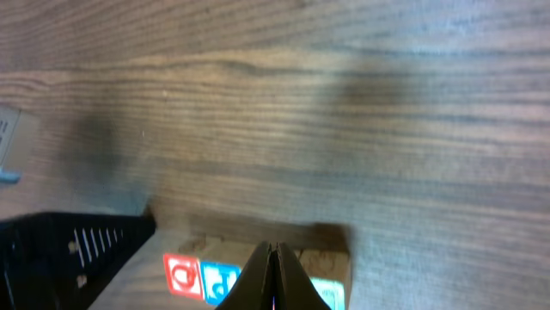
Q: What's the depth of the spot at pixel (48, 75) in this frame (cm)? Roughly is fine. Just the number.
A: 24
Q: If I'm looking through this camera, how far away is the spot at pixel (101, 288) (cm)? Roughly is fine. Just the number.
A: 18
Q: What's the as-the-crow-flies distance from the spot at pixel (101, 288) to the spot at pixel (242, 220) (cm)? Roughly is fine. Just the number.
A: 10
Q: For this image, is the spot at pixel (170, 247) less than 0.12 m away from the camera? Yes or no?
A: no
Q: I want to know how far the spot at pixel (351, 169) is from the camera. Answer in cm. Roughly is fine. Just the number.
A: 16
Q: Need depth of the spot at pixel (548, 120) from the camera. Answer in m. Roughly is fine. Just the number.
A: 0.13
